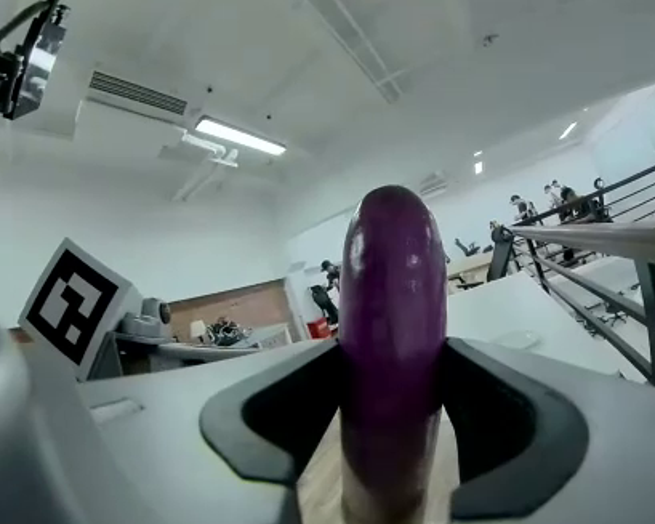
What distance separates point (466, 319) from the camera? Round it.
approximately 1.0m
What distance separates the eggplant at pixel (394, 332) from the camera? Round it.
approximately 0.1m
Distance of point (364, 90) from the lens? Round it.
approximately 2.9m
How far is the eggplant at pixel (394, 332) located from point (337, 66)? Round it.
approximately 3.2m
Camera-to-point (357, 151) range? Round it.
approximately 3.6m
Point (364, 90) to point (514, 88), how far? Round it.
approximately 2.2m
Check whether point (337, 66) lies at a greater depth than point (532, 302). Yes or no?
yes
